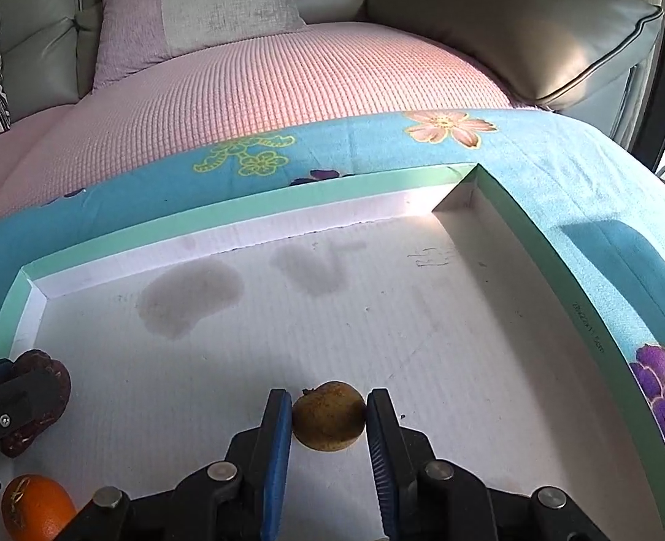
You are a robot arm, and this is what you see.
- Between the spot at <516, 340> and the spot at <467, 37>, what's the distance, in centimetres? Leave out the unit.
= 49.8
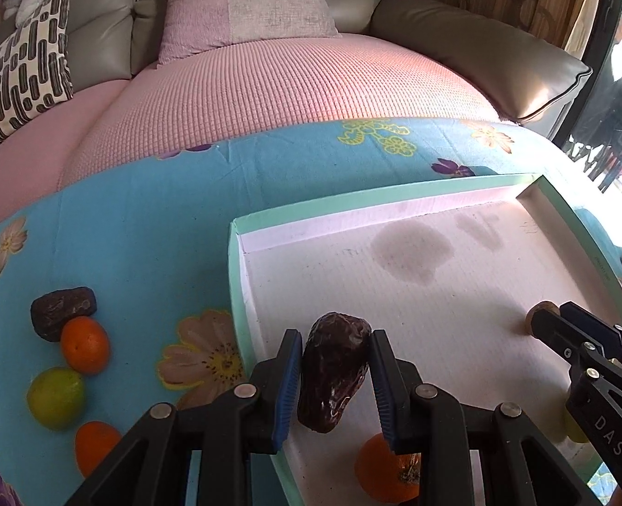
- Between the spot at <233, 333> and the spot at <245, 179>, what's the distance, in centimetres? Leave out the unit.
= 12.7
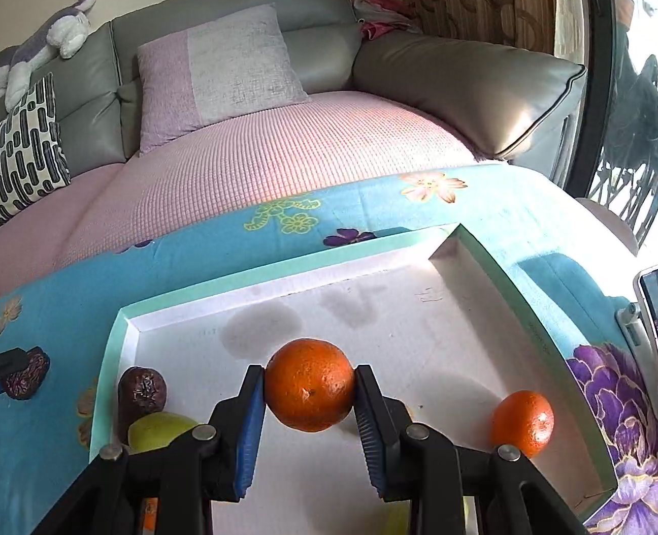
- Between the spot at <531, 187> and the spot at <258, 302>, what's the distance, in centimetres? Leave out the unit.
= 35.9
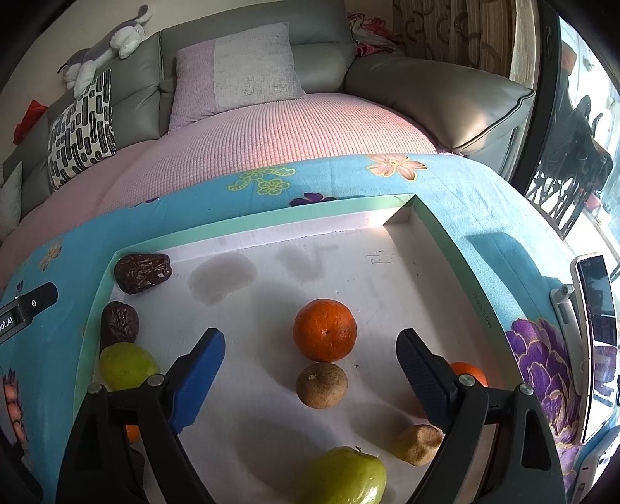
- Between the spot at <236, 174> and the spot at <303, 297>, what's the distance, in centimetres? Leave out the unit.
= 21.3
